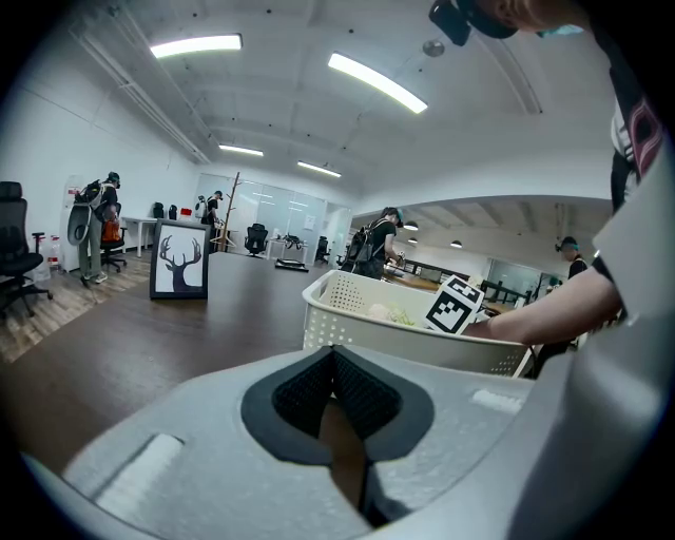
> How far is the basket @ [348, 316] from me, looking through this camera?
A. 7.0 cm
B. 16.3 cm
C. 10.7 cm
B
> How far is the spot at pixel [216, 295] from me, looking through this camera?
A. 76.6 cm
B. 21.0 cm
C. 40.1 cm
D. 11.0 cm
C
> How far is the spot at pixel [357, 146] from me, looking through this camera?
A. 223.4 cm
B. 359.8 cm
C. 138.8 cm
B
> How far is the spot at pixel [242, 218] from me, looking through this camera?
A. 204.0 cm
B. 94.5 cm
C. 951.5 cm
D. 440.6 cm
D
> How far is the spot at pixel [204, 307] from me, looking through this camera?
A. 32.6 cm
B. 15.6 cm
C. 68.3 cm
A
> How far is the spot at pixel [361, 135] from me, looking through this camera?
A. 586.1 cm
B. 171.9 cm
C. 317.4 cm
C
